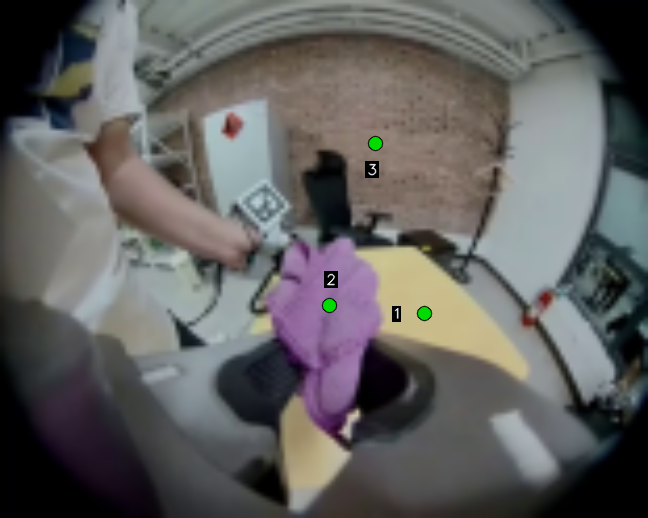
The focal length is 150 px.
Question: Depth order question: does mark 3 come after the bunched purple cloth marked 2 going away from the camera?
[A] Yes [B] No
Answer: A

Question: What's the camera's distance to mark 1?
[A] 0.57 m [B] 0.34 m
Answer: B

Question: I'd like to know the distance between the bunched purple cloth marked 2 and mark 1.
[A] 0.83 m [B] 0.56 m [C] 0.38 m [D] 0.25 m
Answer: C

